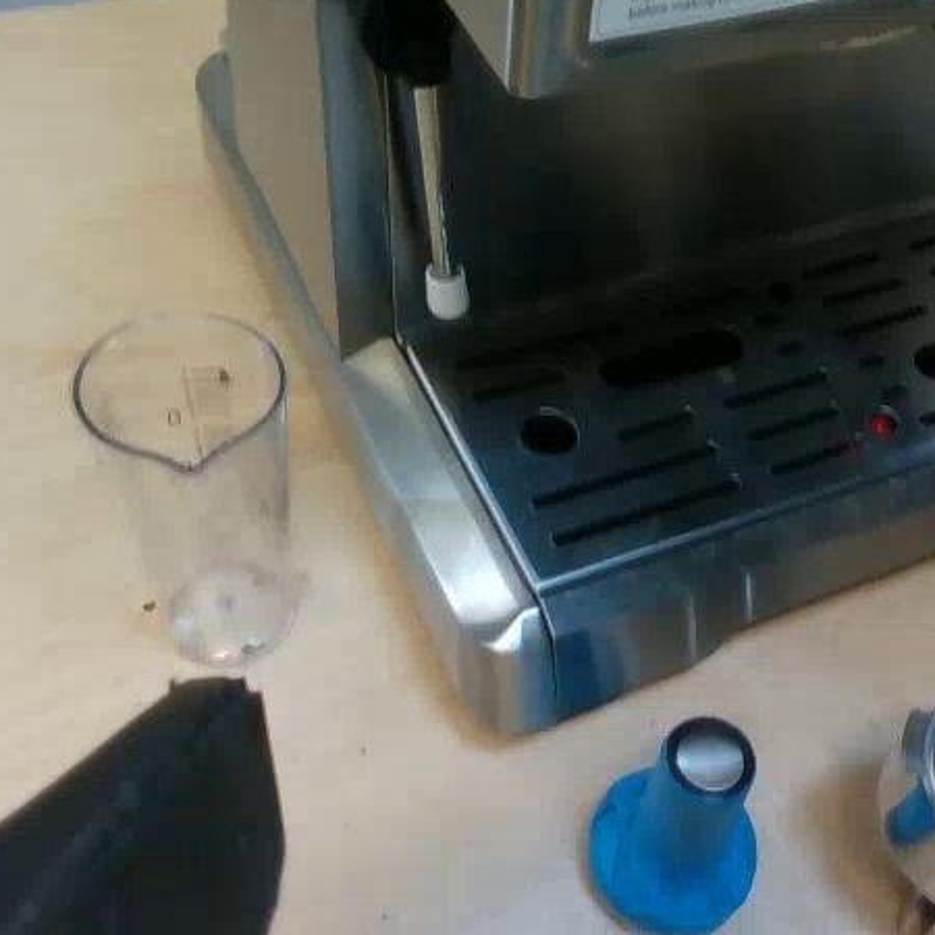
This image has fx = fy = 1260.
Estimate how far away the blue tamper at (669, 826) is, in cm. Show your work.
True size ~ 4.8 cm
Edges: (591, 826), (755, 826)
Size in the image = 755 - 591 = 164 px
Distance from the camera = focal length * true size / size in the image = 1260 * 4.8 / 164 = 36.9 cm
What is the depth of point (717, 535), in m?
0.392
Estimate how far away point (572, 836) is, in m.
0.383
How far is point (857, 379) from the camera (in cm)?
44.3
